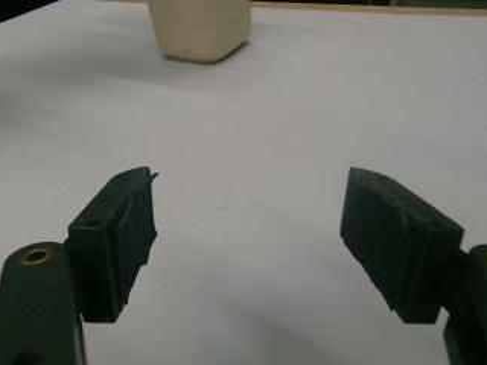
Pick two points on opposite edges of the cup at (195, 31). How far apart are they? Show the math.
Actual size ≈ 9.6 cm
Edges: (154, 31), (250, 31)
Size in the image = 250 - 154 = 96 px
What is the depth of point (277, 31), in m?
0.366
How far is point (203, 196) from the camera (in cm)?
18.5
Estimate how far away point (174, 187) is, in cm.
19.4
